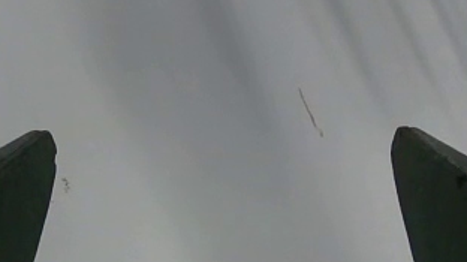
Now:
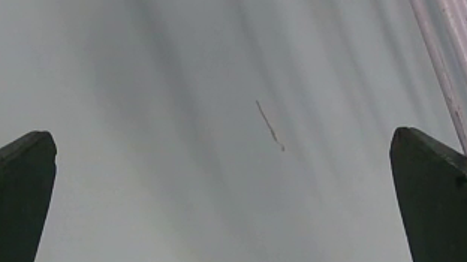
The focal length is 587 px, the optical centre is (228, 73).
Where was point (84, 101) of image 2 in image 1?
[142, 70]
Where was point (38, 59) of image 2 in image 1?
[99, 30]
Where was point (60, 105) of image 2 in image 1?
[118, 74]
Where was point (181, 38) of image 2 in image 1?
[240, 12]
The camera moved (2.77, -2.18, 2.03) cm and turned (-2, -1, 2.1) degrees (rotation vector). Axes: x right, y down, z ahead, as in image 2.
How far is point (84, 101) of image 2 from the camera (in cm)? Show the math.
Match in image 1: (142, 70)
Lens distortion: small
With the camera's turn undone = (142, 70) rotated by (2, 1, -2.1) degrees = (152, 52)
Shift in x = 152 - 84 = 68 px
Pixels from centre = 152 - 228 = -76 px
Depth = (focal length × move right - pixels from centre × move ahead) / shift = (587 × 2.77 - (-76) × 2.03) / 68 = (1625.99 - (-154.28)) / 68 = 1780.27 / 68 = 26.2 cm
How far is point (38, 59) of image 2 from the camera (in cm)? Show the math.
Match in image 1: (99, 30)
Lens distortion: small
With the camera's turn undone = (99, 30) rotated by (2, 1, -2.1) degrees = (107, 14)
Shift in x = 107 - 38 = 69 px
Pixels from centre = 107 - 228 = -121 px
Depth = (focal length × move right - pixels from centre × move ahead) / shift = (587 × 2.77 - (-121) × 2.03) / 69 = (1625.99 - (-245.63)) / 69 = 1871.62 / 69 = 27.1 cm
